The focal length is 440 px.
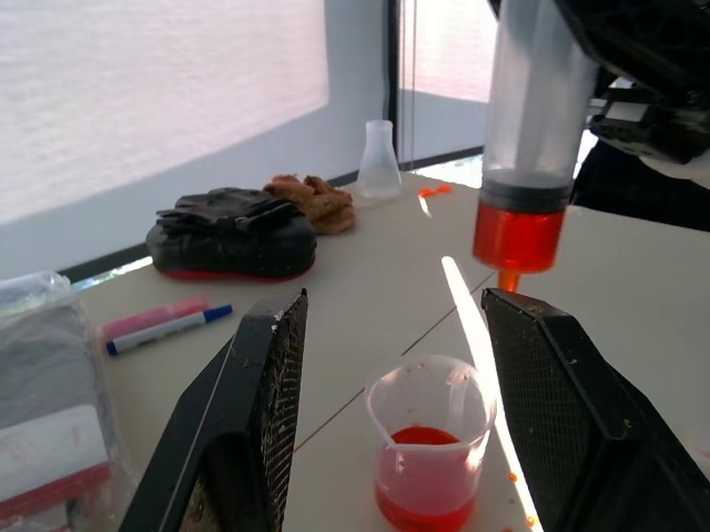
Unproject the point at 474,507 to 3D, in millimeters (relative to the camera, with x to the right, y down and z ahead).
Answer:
(78, 157, 285)

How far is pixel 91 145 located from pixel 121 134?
5.3 cm

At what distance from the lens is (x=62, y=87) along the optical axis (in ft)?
2.196

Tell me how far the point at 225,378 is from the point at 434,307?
0.437 meters

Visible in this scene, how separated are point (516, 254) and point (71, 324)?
0.391 metres

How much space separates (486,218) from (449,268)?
1.238 ft

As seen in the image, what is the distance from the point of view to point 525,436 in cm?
8.2

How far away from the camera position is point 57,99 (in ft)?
2.192

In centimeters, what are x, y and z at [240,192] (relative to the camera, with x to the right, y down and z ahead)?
(-16.6, -10.9, 63.4)

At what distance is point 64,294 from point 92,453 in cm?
24.2

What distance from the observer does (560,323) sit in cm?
7.6

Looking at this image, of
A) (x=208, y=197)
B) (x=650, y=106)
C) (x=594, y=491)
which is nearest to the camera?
(x=594, y=491)

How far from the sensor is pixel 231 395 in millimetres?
64

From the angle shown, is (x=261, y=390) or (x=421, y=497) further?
(x=421, y=497)

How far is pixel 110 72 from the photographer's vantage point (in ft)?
2.335

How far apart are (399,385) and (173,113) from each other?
730 millimetres

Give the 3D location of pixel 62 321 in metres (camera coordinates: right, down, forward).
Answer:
(-0.266, 0.050, 0.395)

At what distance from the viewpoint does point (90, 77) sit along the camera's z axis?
69.3 centimetres

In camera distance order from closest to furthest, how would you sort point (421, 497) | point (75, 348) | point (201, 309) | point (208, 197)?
point (421, 497) → point (75, 348) → point (201, 309) → point (208, 197)

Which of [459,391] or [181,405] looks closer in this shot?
[181,405]

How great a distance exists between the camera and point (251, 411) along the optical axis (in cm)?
6.1

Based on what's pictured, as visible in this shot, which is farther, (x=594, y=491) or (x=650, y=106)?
(x=650, y=106)

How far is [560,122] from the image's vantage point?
0.540ft
